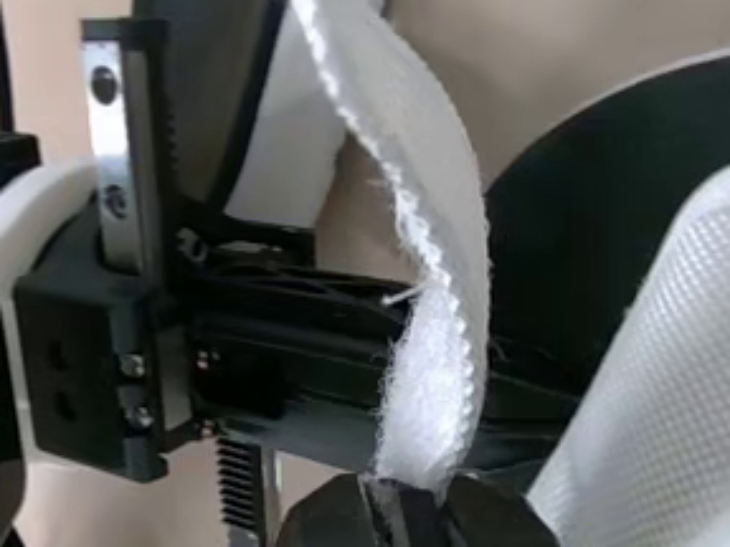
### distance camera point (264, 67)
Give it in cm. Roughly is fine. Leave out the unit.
22

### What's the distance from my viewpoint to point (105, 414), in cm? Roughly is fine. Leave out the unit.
17

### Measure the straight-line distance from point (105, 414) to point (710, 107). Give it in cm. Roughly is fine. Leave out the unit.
11

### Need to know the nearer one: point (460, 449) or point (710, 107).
point (460, 449)

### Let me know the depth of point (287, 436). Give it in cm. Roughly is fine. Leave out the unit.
18

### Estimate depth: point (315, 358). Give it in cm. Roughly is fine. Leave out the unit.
17

